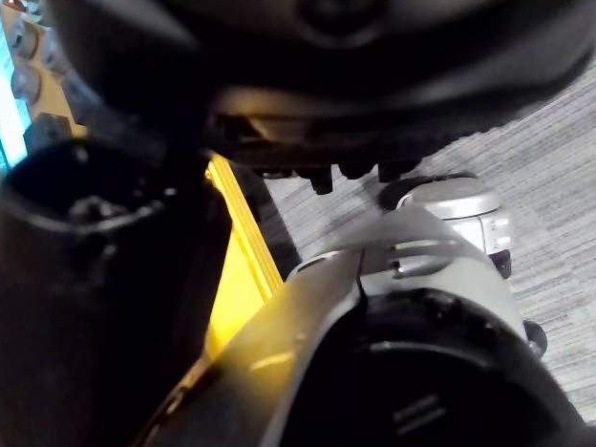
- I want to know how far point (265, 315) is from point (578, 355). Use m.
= 0.711
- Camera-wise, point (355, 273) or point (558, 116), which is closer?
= point (355, 273)
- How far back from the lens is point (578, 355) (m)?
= 0.512
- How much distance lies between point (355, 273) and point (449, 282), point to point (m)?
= 0.030
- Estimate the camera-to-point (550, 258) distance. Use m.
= 0.512
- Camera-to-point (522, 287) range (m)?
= 0.536
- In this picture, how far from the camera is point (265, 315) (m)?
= 0.092
